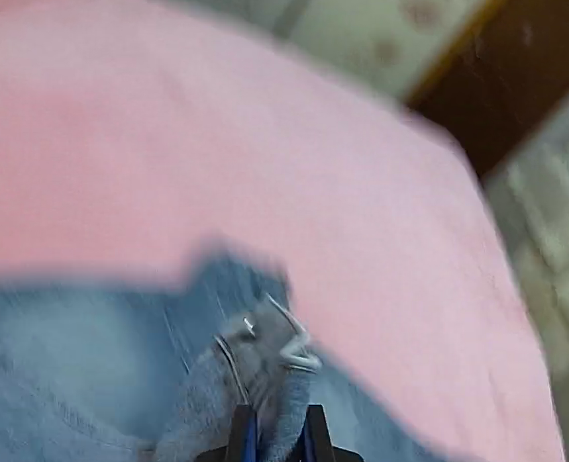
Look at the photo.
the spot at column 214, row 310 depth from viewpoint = 397 millimetres
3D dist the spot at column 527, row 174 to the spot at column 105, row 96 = 1894 millimetres
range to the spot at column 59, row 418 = 260 millimetres
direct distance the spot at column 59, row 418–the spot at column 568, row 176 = 1954 millimetres
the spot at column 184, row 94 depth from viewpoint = 718 millimetres
